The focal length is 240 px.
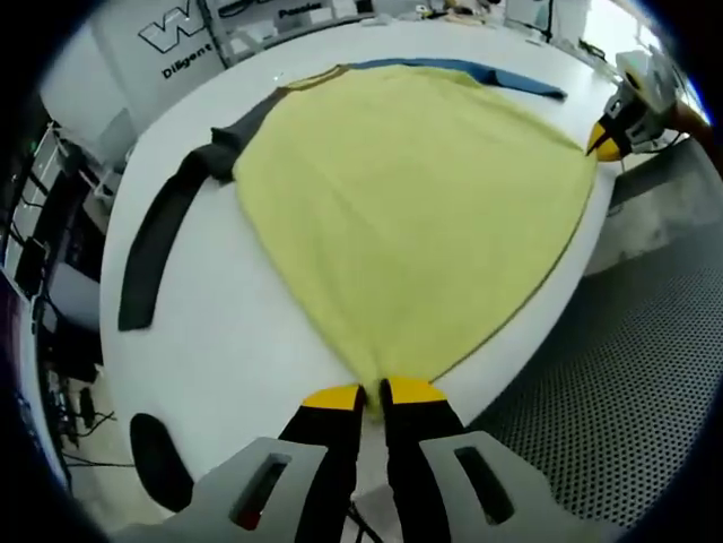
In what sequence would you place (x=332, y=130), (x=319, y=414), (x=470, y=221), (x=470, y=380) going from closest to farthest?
(x=319, y=414)
(x=470, y=380)
(x=470, y=221)
(x=332, y=130)

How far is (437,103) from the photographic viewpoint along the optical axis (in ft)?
0.736

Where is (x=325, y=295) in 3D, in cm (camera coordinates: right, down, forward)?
(-2.5, 1.5, 14.4)

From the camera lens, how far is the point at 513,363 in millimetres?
116

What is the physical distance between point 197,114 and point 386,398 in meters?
0.637

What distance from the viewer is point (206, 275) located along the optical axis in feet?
0.549

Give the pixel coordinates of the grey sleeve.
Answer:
(158,248)

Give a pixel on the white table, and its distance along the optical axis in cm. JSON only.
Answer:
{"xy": [226, 339], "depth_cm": 14.3}

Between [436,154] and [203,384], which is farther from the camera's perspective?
[436,154]

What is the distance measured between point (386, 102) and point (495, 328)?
26.2cm

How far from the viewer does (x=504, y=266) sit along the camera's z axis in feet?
0.456

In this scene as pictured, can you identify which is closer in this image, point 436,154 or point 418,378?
point 418,378

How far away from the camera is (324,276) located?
5.85 inches

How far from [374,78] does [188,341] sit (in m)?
0.392

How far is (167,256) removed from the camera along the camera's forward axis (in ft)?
0.609

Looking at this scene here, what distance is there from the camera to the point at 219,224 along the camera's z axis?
0.616ft

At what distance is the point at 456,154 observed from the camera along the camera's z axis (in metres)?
0.183

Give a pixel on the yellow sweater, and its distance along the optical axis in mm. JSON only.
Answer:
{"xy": [407, 216], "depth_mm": 161}

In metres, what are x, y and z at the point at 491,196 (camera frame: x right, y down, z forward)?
(0.097, -0.058, 0.161)

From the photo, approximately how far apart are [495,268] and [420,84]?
0.278 metres
